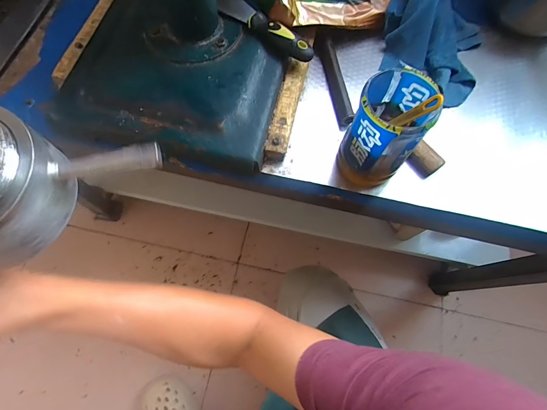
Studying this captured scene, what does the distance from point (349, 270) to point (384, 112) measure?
59.1 cm

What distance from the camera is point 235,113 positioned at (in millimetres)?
414

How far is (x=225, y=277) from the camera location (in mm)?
858

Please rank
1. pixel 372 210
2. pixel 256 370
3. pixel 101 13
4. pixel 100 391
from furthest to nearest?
pixel 100 391, pixel 101 13, pixel 372 210, pixel 256 370

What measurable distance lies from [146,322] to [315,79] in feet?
1.380

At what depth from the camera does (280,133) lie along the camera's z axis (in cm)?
42.5

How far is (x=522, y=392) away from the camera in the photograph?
20.6 centimetres

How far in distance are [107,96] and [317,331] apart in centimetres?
41.2

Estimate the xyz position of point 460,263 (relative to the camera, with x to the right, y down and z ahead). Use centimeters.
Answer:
(48.4, 15.1, 78.6)

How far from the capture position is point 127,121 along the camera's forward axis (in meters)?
0.407

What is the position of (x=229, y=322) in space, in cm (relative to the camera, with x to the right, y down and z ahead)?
(-5.1, 13.5, 34.9)

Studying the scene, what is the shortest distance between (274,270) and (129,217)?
0.465 meters

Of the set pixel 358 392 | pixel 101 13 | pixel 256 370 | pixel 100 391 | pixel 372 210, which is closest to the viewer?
pixel 358 392

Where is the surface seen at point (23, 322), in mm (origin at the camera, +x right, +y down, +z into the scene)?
(-212, 99, 257)

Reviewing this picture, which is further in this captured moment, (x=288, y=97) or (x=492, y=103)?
(x=492, y=103)

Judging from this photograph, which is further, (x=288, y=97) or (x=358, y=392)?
(x=288, y=97)

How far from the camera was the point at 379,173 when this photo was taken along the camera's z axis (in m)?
0.385

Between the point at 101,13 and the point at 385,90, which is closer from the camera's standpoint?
the point at 385,90

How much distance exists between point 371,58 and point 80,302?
0.536 m

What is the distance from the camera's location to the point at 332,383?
269 mm

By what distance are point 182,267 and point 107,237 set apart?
239mm

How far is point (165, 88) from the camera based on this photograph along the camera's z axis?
0.421 metres

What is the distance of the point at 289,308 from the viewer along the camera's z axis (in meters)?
0.603
